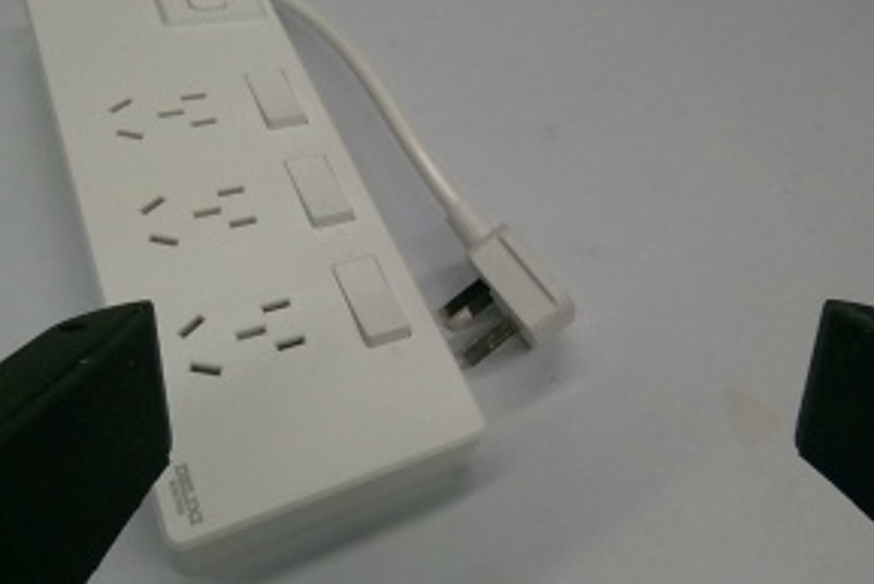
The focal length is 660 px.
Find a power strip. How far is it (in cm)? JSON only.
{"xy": [325, 410], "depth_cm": 17.3}
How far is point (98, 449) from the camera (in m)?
0.075
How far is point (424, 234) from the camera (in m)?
0.243
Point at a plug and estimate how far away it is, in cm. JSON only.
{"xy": [515, 285], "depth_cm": 19.6}
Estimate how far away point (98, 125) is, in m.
0.208
